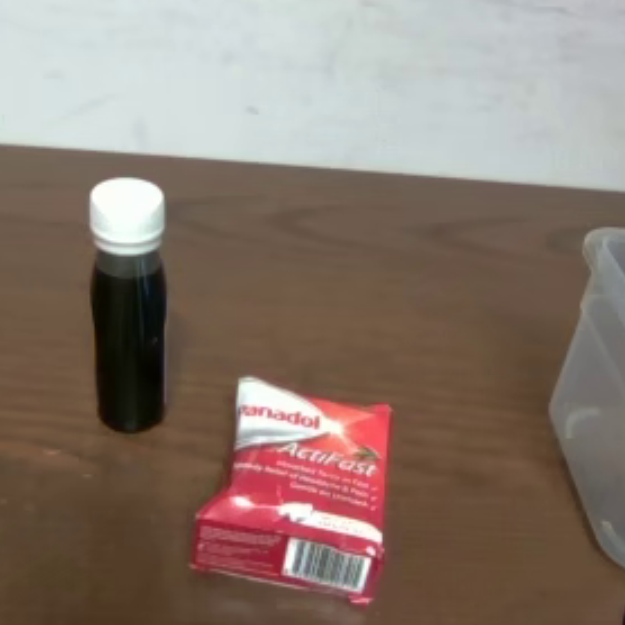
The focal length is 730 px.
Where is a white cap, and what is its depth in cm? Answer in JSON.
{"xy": [127, 201], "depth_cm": 28.9}
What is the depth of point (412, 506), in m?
0.32
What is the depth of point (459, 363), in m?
0.41
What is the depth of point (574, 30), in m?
0.53
